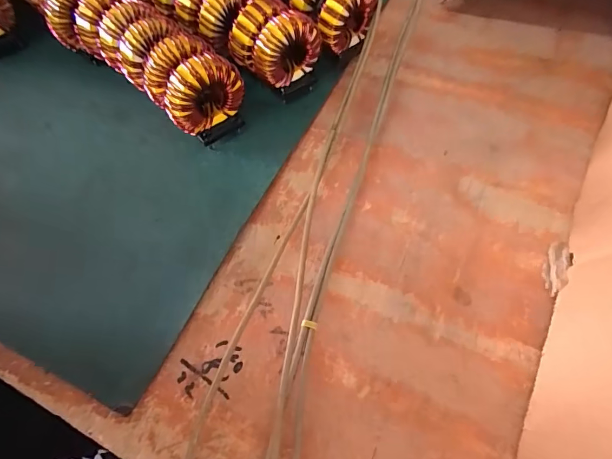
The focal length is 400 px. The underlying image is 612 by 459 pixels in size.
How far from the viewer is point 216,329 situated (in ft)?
0.700

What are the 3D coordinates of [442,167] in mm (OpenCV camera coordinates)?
(90, -41, 265)

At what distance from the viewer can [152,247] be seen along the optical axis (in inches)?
9.25

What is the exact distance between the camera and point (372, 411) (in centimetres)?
18.8

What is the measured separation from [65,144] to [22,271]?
0.336ft

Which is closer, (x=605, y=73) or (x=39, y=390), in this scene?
(x=39, y=390)

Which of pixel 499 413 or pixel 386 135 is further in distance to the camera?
pixel 386 135

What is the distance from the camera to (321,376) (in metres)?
0.197

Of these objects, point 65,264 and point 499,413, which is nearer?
point 499,413

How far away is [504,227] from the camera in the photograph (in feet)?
0.782

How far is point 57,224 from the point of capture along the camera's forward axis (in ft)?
0.802

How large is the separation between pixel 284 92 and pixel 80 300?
0.189m

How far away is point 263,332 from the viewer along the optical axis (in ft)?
0.692

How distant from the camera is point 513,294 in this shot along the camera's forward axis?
217 mm

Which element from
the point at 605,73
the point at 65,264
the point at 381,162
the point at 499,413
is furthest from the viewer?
the point at 605,73

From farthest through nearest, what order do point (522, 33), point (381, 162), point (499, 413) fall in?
point (522, 33)
point (381, 162)
point (499, 413)

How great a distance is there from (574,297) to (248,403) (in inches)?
6.59

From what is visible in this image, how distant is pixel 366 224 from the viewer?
24.4 cm

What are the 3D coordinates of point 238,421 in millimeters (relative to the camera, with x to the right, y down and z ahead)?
(-32, 90, 189)

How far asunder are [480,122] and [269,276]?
184mm

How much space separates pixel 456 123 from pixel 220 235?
7.10 inches

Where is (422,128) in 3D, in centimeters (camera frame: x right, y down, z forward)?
(8.1, -7.1, 28.2)

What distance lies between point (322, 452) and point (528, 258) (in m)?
0.152
